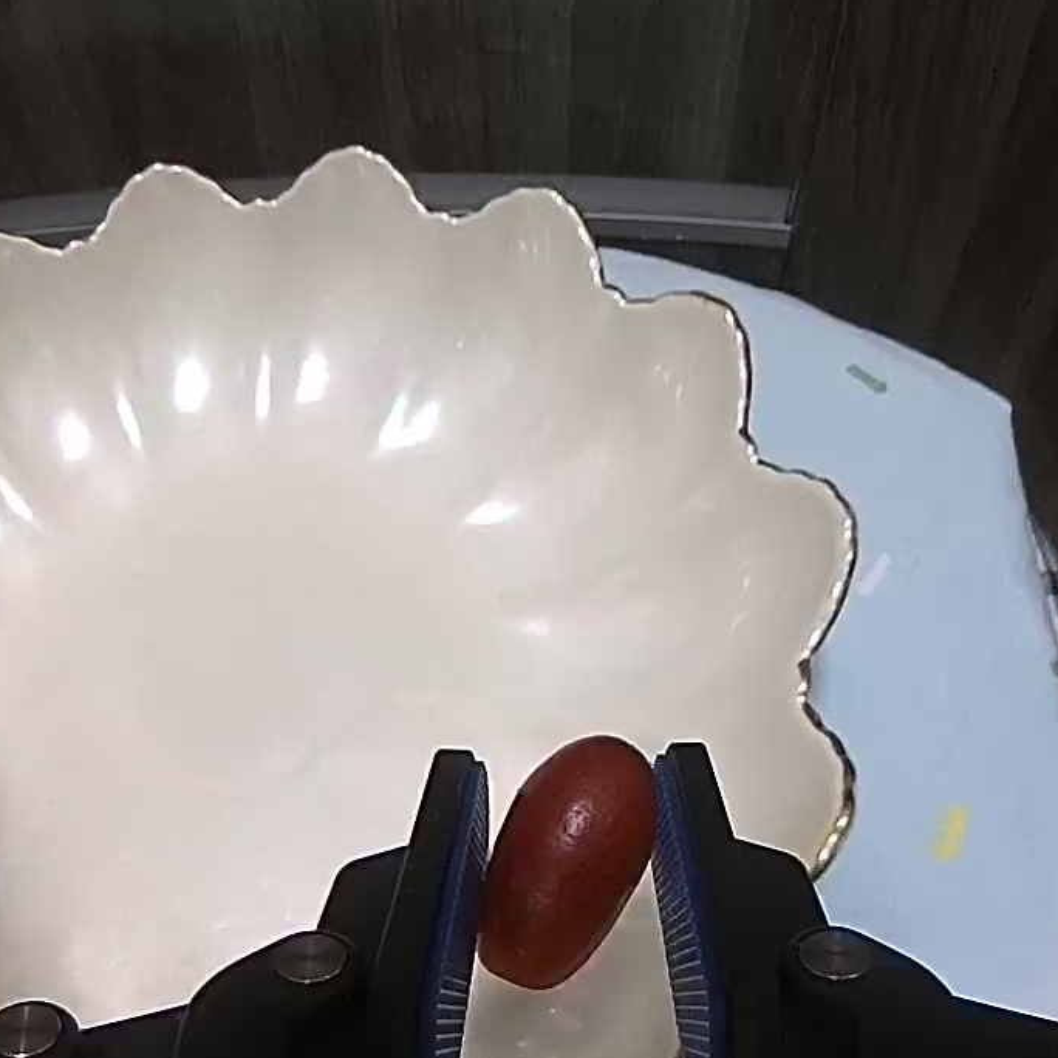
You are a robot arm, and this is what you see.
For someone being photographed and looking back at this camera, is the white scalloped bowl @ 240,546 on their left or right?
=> right
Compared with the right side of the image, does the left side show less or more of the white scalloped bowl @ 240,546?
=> more
